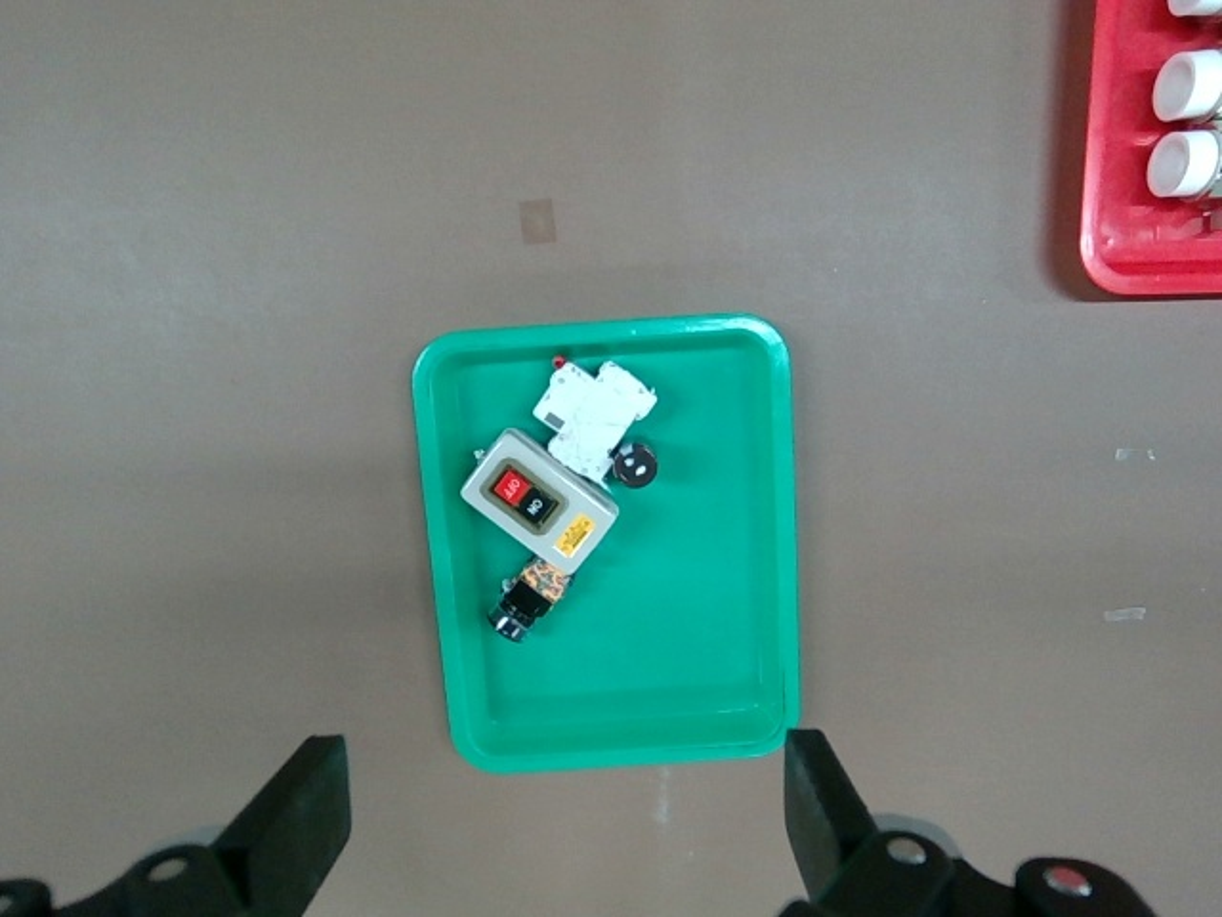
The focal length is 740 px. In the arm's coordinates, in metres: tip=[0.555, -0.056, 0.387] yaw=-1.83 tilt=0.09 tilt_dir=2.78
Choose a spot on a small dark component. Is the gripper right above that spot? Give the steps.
Small dark component: at (634, 469)
Where the gripper would land: (607, 465)
Gap right in the picture ≈ 0.019 m
Gap up in the picture ≈ 0.000 m
Picture right, in the arm's axes = (cos(yaw), sin(yaw)) = (cos(-1.83), sin(-1.83)) = (-0.256, -0.967)
Picture up, in the arm's axes = (-sin(yaw), cos(yaw)) = (0.967, -0.256)
Move = gap right × picture right + gap up × picture up = 0.019 × (-0.256, -0.967) + 0.000 × (0.967, -0.256) = (-0.005, -0.018) m
Goal = tip + move = (0.555, -0.056) + (-0.005, -0.018) = (0.550, -0.074) m
Length of the move = √((-0.005)² + (-0.018)²) = 0.019 m
Lined up (within 0.02 m)? 0.019 < 0.02, so yes
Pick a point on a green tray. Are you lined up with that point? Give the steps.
Green tray: at (663, 660)
Where the gripper would land: (607, 465)
Gap right in the picture ≈ 0.039 m
Gap up in the picture ≈ -0.160 m
Picture right, in the arm's axes = (cos(yaw), sin(yaw)) = (cos(-1.83), sin(-1.83)) = (-0.256, -0.967)
Picture up, in the arm's axes = (-sin(yaw), cos(yaw)) = (0.967, -0.256)
Move = gap right × picture right + gap up × picture up = 0.039 × (-0.256, -0.967) + (-0.160) × (0.967, -0.256) = (-0.165, 0.003) m
Goal = tip + move = (0.555, -0.056) + (-0.165, 0.003) = (0.390, -0.053) m
Length of the move = √((-0.165)² + 0.003²) = 0.165 m
Lined up (within 0.02 m)? 0.165 ≥ 0.02, so no
